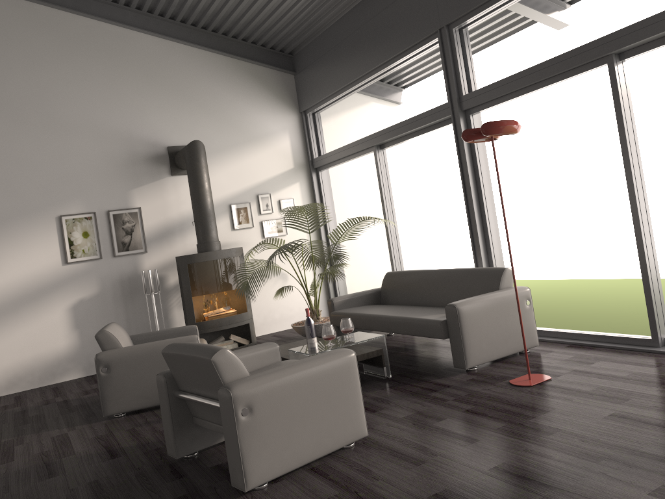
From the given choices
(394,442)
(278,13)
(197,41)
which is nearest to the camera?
(394,442)

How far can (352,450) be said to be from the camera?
3190 mm

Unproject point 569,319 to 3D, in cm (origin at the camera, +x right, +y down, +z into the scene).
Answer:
(239, 94, 581)

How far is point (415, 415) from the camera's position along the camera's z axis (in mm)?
3618

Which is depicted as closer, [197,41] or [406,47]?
[406,47]

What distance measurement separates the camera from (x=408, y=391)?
4.17 metres

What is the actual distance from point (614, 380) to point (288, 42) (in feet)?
20.0

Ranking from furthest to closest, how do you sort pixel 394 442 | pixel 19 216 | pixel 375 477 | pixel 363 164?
pixel 363 164 > pixel 19 216 > pixel 394 442 > pixel 375 477

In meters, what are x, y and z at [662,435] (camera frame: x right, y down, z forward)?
(1.59, 1.01, 2.78)

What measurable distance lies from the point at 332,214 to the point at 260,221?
1.12 metres

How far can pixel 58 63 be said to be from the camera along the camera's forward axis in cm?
695

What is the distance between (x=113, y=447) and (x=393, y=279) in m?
3.28

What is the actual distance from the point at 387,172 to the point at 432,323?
9.64ft

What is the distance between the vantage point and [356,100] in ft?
29.5

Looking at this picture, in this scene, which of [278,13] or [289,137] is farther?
[289,137]

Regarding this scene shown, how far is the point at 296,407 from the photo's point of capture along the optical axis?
299cm

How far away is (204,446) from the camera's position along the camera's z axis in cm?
350

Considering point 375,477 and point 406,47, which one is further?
point 406,47

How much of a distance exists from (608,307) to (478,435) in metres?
3.71

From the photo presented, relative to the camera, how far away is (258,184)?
8075 millimetres

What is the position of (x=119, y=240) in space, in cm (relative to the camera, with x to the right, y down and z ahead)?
(-262, 17, 710)

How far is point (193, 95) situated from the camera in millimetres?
7730

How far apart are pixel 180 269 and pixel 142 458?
11.3 feet
